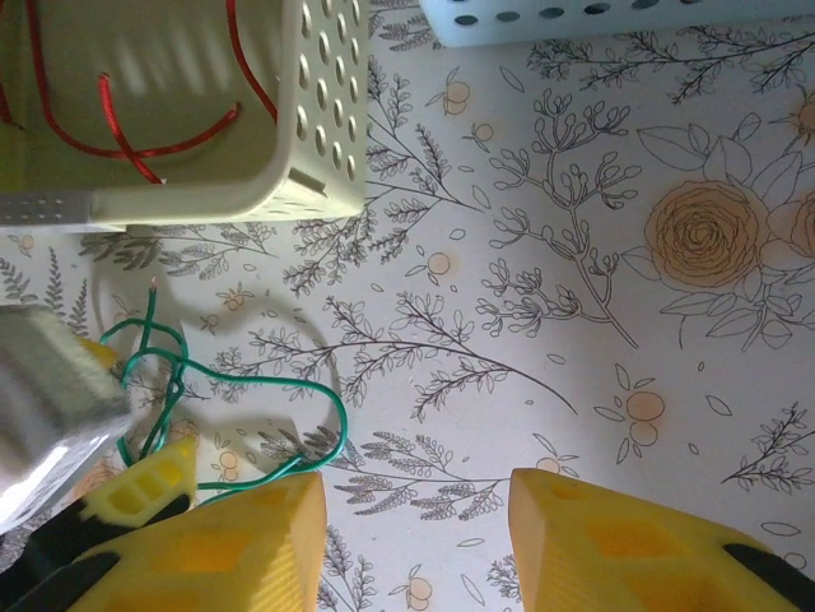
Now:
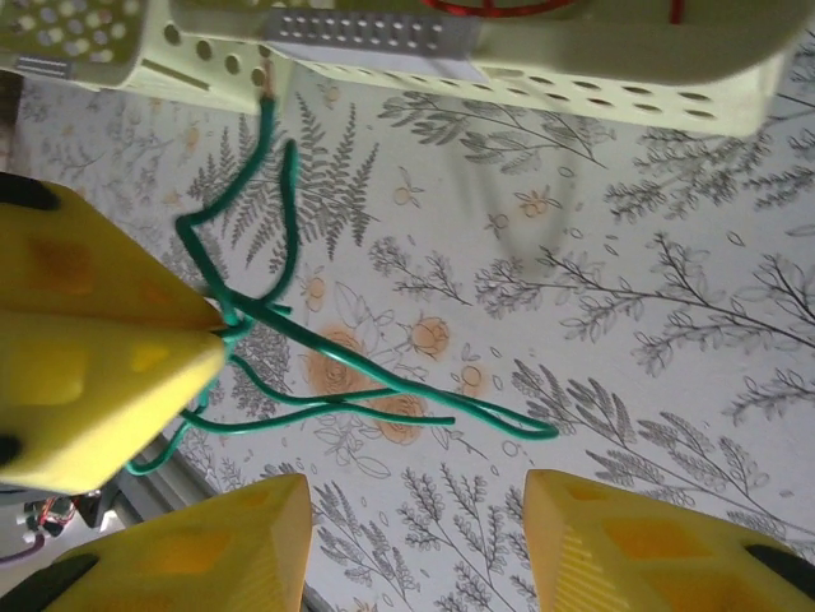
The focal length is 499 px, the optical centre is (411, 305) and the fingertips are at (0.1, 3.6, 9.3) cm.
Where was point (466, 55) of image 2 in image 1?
[88, 218]
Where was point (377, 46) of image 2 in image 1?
[13, 221]
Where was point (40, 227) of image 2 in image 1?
out of view
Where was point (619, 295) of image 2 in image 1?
[316, 352]
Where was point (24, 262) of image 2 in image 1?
out of view
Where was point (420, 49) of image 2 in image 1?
[49, 219]
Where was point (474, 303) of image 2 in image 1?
[212, 396]
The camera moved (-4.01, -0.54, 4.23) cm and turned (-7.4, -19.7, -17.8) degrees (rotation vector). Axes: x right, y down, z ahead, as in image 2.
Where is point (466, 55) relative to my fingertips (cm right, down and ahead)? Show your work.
Match in image 1: (88, 218)
Lens distortion: small
Corrected for the turn = (88, 218) rotated by (7.4, 19.7, 17.8) degrees = (329, 104)
Parallax in x = 329 - 466 = -137 px
Pixels from centre = 329 - 411 = -82 px
Depth = (focal length * move right - pixels from centre * move ahead) / parallax = (499 * (-4.01) - (-82) * 4.23) / (-137) = (-2000.99 - (-346.86)) / (-137) = -1654.13 / (-137) = 12.1 cm
Right of the camera = (x - centre x) * depth / focal length = (466 - 411) * 12.1 / 499 = 1.3 cm
Down from the camera = (y - centre y) * depth / focal length = (55 - 305) * 12.1 / 499 = -6.1 cm
Offset = (right, down, depth) - fingertips = (1.3, -6.1, 12.1) - (0.1, 3.6, 9.3) = (1.2, -9.7, 2.8) cm
If I closed now, would that point be between the fingertips? no
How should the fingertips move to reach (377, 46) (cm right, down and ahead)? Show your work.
Match in image 1: (13, 221)
Lens distortion: small
Corrected for the turn = (13, 221) rotated by (7.4, 19.7, 17.8) degrees = (274, 94)
Parallax in x = 274 - 377 = -103 px
Pixels from centre = 274 - 411 = -137 px
Depth = (focal length * move right - pixels from centre * move ahead) / parallax = (499 * (-4.01) - (-137) * 4.23) / (-103) = (-2000.99 - (-579.51)) / (-103) = -1421.48 / (-103) = 13.8 cm
Right of the camera = (x - centre x) * depth / focal length = (377 - 411) * 13.8 / 499 = -0.9 cm
Down from the camera = (y - centre y) * depth / focal length = (46 - 305) * 13.8 / 499 = -7.2 cm
Offset = (right, down, depth) - fingertips = (-0.9, -7.2, 13.8) - (0.1, 3.6, 9.3) = (-1.0, -10.8, 4.5) cm
If I closed now, would that point be between the fingertips? no
